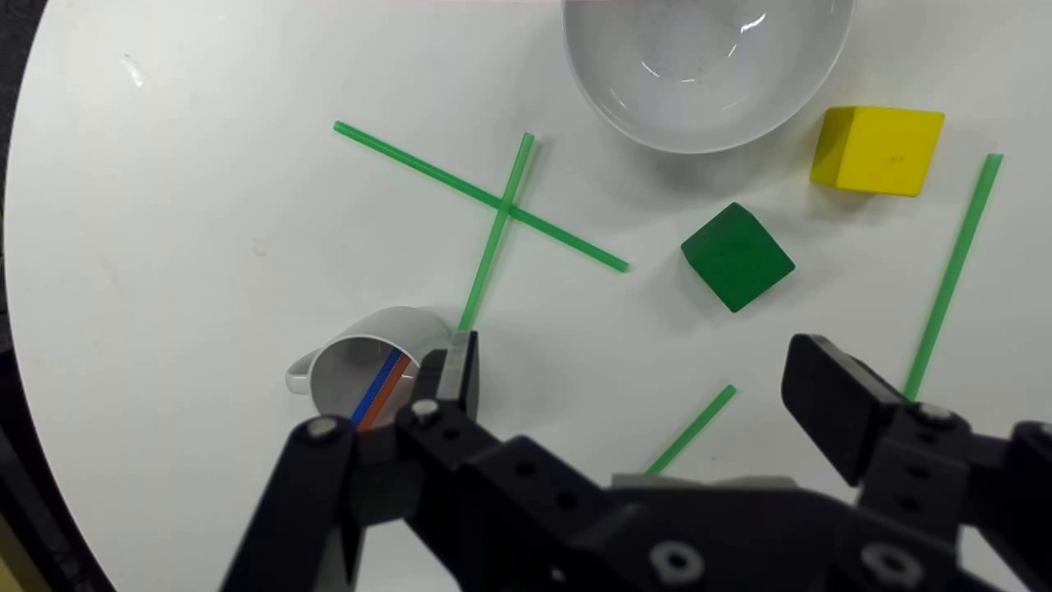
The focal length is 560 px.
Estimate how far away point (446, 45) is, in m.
0.406
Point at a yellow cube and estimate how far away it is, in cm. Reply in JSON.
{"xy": [892, 152], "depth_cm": 33.7}
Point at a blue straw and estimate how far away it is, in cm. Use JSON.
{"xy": [377, 385], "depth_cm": 42.9}
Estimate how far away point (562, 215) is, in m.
0.430
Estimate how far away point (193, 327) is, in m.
0.518
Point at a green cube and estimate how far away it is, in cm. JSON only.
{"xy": [739, 256], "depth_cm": 36.9}
